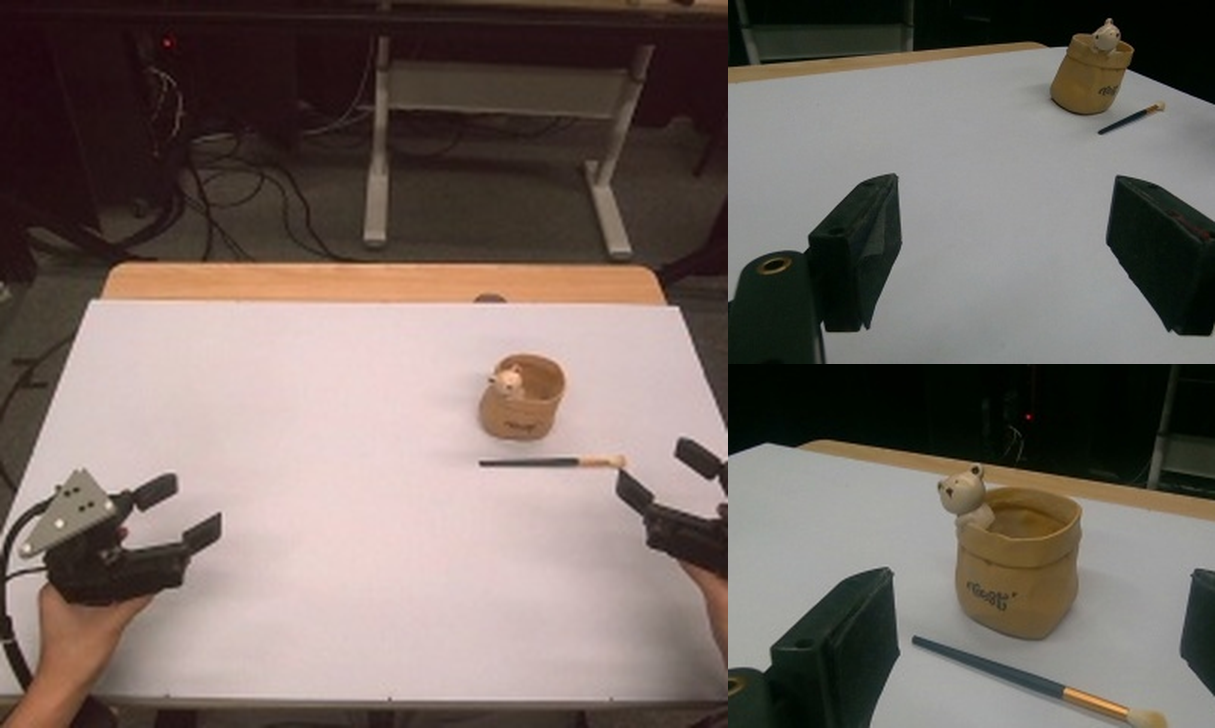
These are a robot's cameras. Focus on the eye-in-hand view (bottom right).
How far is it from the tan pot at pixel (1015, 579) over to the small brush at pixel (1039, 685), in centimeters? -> Somewhere around 6.2 cm.
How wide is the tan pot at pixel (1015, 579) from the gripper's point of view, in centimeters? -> Close to 7.3 cm.
